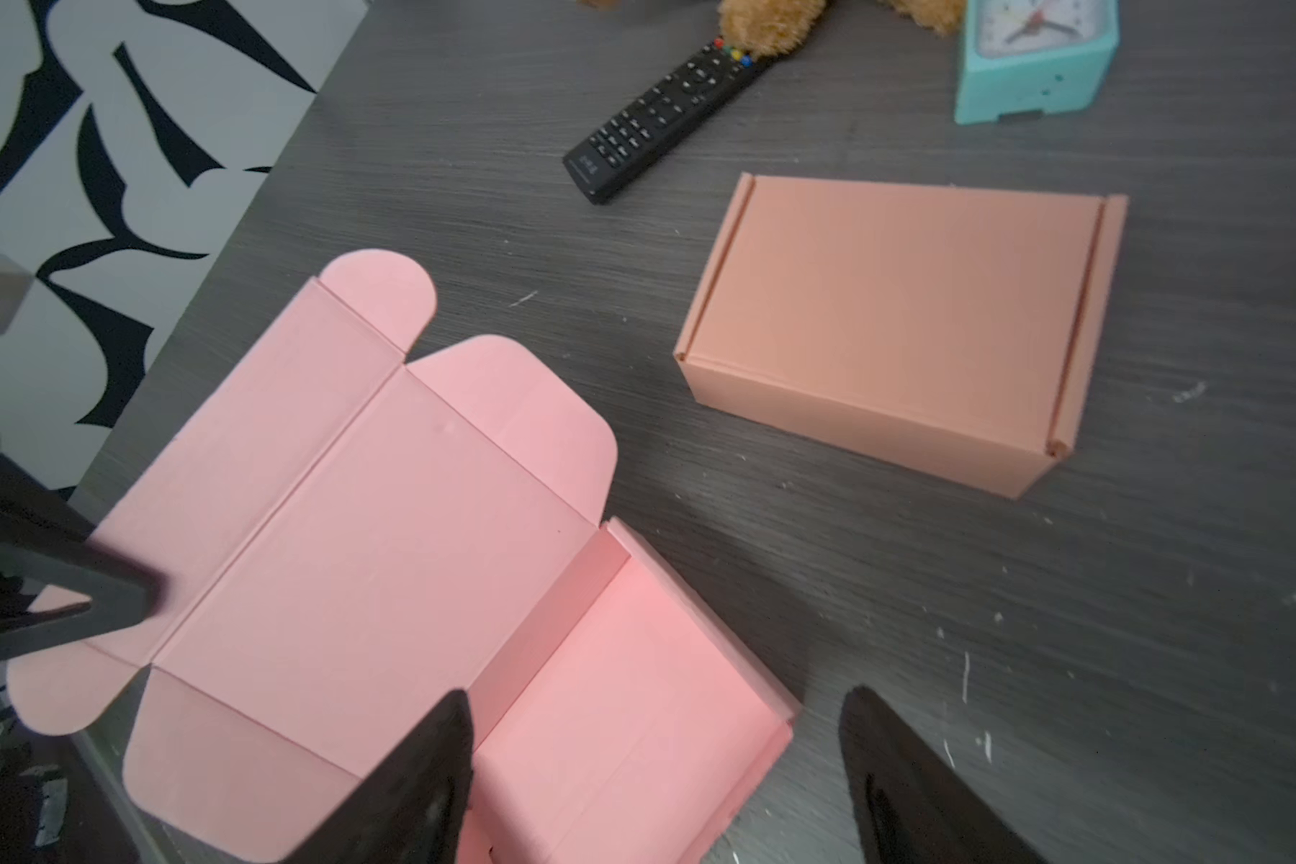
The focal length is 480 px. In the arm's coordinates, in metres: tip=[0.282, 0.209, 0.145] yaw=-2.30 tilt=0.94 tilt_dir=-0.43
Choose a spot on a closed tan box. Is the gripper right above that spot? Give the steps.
Closed tan box: at (897, 321)
Spot straight below the gripper: (766, 685)
Gap right in the picture ≈ 0.070 m
Gap up in the picture ≈ 0.126 m
Picture right, in the arm's axes = (cos(yaw), sin(yaw)) = (cos(-2.30), sin(-2.30)) = (-0.666, -0.746)
Picture up, in the arm's axes = (-sin(yaw), cos(yaw)) = (0.746, -0.666)
Move = gap right * picture right + gap up * picture up = 0.070 * (-0.666, -0.746) + 0.126 * (0.746, -0.666) = (0.047, -0.136) m
Goal = tip + move = (0.282, 0.209) + (0.047, -0.136) = (0.329, 0.073) m
Length of the move = sqrt(0.047^2 + (-0.136)^2) = 0.144 m
Lined up (within 0.02 m)? 0.144 >= 0.02, so no
